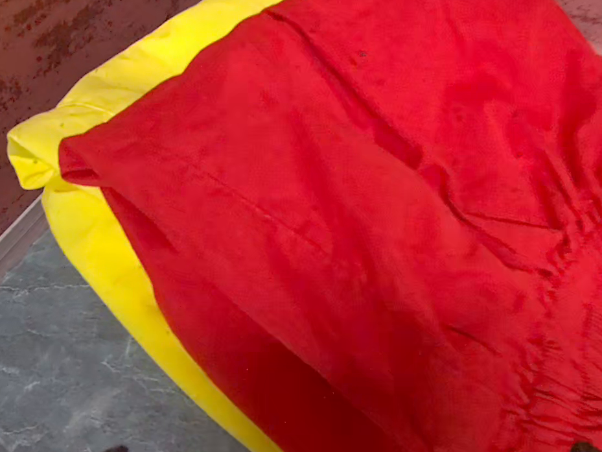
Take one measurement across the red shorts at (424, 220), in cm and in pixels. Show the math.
Actual size ~ 27.8 cm
Opposite edges: (239, 441), (581, 34)
Apparent size = sqrt((581 - 239)**2 + (441 - 34)**2) = 532 px
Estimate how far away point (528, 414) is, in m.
0.16
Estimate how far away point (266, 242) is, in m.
0.18
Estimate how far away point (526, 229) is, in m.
0.22
